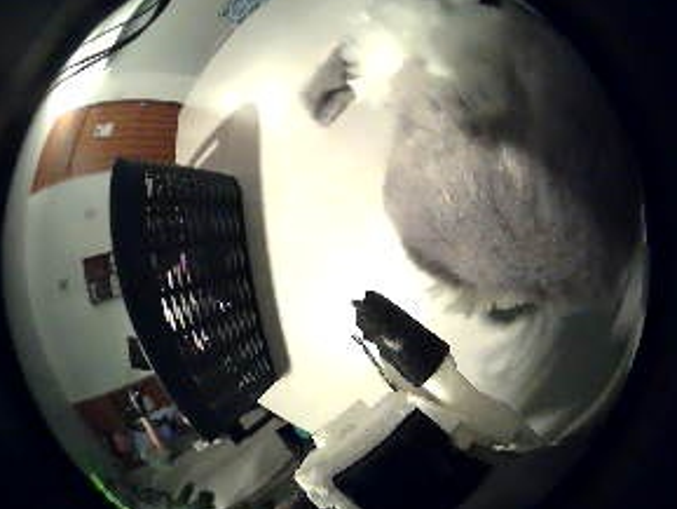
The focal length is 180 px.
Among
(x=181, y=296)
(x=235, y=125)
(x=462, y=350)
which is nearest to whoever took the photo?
(x=462, y=350)

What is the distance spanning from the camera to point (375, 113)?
3.84 inches

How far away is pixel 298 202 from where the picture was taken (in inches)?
5.64

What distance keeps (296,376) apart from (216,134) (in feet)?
1.209

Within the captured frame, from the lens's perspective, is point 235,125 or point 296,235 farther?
point 235,125

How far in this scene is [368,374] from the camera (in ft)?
0.455

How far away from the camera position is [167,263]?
0.110 metres

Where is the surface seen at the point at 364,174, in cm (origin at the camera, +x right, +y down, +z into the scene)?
(1.8, -5.3, 11.2)

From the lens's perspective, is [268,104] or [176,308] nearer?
[176,308]

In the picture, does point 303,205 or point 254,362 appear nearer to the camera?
point 303,205

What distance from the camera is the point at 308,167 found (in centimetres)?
13.2

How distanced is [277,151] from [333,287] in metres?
0.134

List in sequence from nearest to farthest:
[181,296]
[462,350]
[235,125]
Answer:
[462,350]
[181,296]
[235,125]

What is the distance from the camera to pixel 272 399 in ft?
0.847

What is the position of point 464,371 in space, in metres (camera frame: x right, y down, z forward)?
(0.094, 0.084, 0.096)

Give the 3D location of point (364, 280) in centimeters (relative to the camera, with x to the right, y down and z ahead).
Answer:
(1.9, 1.9, 12.6)

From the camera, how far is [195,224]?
13.4 cm

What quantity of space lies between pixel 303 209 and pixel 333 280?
0.063m

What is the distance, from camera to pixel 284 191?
0.488ft

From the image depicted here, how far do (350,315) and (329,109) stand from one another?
0.156 meters

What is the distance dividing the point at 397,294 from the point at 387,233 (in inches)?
1.61

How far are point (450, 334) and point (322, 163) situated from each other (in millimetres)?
152

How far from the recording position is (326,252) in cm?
13.8
